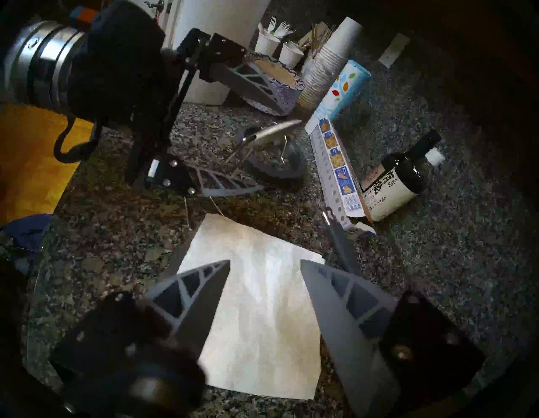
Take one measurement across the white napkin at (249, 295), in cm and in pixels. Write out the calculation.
Physical size ≈ 17.5 cm
Edges: (247, 392), (252, 228)
Size in pixels = sqrt((252 - 247)^2 + (392 - 228)^2) = 164 px
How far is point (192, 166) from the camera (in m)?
0.161
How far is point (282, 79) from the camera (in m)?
0.544
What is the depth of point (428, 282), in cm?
35.9
